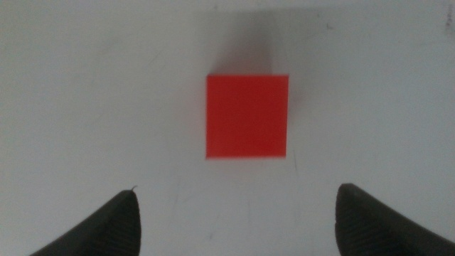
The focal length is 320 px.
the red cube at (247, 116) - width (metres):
0.048
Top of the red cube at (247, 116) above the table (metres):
0.045
